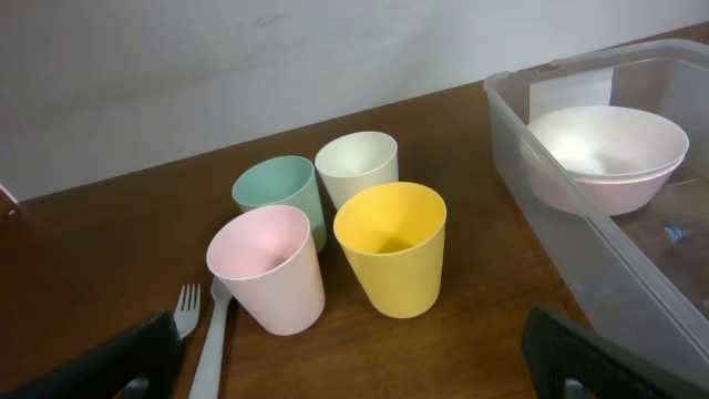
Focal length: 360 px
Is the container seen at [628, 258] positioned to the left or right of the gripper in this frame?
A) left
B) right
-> B)
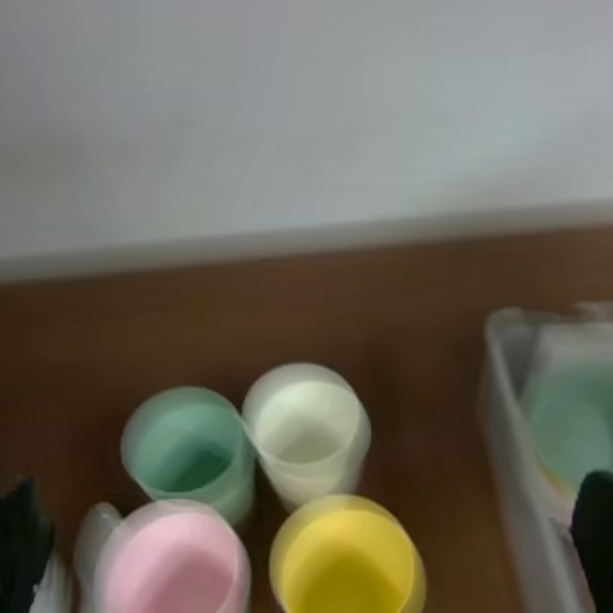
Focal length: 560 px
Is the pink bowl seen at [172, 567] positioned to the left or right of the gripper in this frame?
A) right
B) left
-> B)
